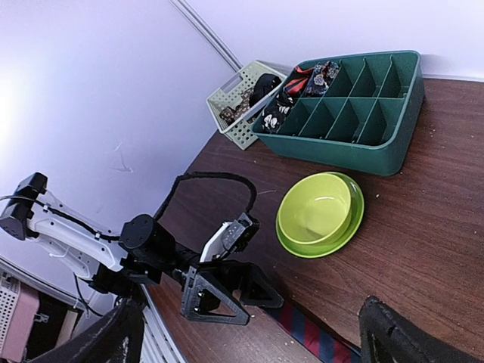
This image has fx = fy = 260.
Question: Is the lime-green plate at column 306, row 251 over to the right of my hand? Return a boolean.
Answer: true

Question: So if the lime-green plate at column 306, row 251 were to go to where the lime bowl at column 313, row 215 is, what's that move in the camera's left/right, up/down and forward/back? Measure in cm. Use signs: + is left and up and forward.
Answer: (-1.6, 5.0, 2.8)

